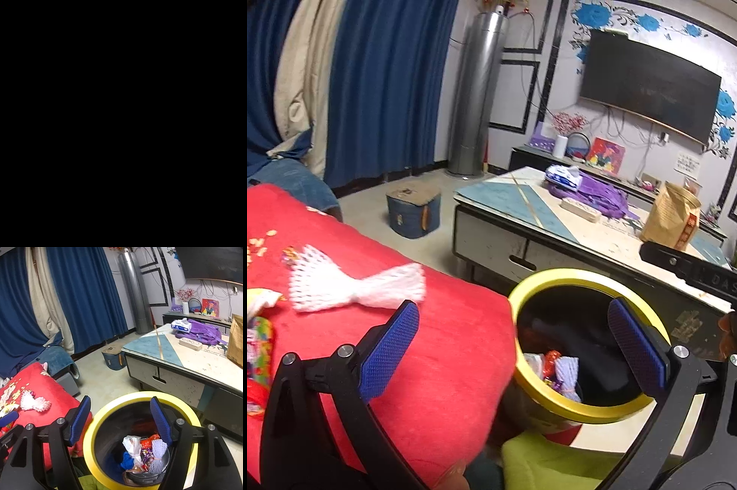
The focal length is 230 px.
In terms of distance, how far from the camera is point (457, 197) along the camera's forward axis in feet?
2.701

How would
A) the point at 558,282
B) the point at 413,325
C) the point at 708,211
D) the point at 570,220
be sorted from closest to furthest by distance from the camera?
the point at 413,325
the point at 558,282
the point at 570,220
the point at 708,211

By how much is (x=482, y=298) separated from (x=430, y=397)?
0.423 ft

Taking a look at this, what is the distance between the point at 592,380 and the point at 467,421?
0.391 metres

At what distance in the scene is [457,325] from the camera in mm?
197

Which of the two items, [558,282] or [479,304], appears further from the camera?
[558,282]

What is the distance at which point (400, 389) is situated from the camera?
134 millimetres

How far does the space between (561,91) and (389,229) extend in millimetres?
1899

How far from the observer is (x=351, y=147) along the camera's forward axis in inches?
56.88

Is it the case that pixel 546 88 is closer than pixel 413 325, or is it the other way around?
pixel 413 325

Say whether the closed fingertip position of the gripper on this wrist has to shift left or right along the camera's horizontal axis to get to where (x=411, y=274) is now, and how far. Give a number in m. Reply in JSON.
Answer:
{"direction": "left", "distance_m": 0.078}

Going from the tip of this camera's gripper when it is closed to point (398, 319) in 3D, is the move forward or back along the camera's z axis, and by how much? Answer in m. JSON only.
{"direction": "back", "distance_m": 0.038}

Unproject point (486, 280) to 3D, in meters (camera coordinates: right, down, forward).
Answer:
(-0.024, 0.153, 0.984)

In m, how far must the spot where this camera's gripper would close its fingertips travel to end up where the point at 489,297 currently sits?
0.127

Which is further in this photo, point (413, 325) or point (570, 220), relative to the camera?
point (570, 220)

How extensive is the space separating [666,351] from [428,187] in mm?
1420

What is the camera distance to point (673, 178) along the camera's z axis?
4.958 feet

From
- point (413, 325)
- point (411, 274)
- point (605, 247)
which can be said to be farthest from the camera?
point (605, 247)

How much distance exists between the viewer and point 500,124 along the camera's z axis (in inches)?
87.77

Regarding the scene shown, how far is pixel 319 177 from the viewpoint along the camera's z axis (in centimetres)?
134.3

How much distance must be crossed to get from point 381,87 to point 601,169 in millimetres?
1947

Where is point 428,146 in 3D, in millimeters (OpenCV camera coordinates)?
(-628, -950, 2063)

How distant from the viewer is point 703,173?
1315 millimetres

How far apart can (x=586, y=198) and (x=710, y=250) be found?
30.60 inches

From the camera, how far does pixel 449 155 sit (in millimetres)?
2286

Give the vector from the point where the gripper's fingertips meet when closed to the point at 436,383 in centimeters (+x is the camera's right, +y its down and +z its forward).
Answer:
(-5.3, 7.0, 1.6)

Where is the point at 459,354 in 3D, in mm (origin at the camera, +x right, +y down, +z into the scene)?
(-27, 89, 173)
